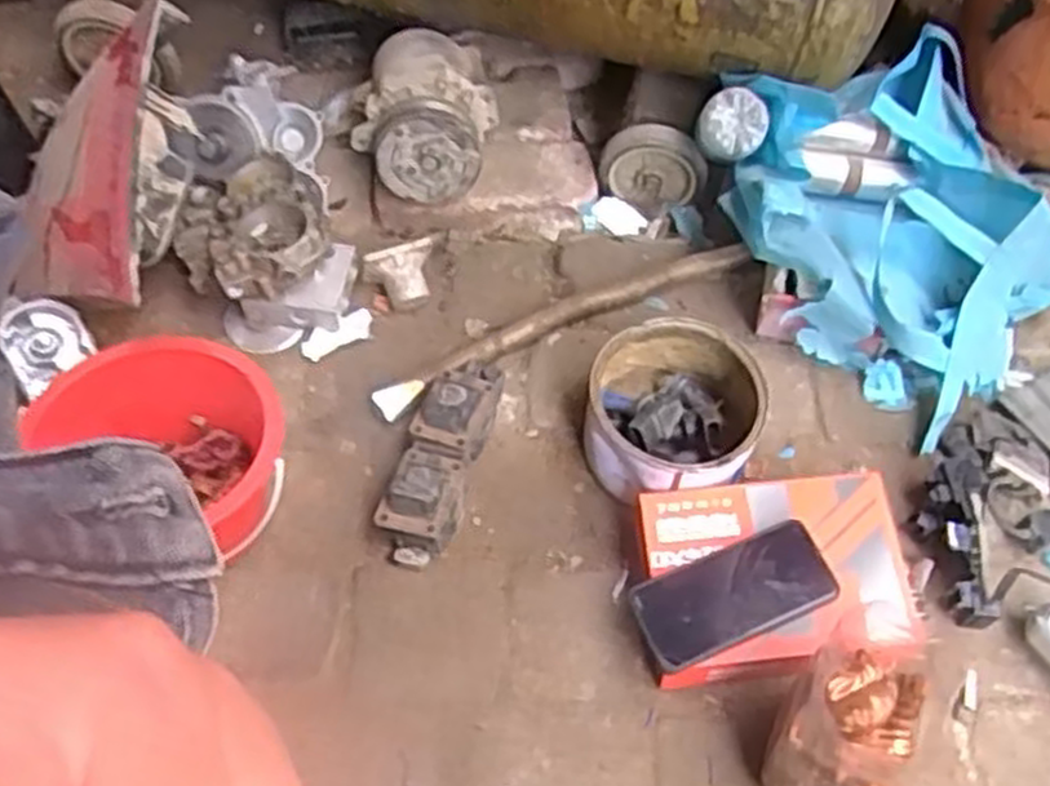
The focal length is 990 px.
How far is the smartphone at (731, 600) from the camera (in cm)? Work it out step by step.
Opposite edges: (639, 637), (824, 557)
Real size across the line of sight ≈ 16.0 cm
Size in pixels = √((824 − 639)² + (637 − 557)²) = 202 px
Distance = focal length × real size ÷ size in pixels = 990 × 16.0 ÷ 202 = 78.4 cm
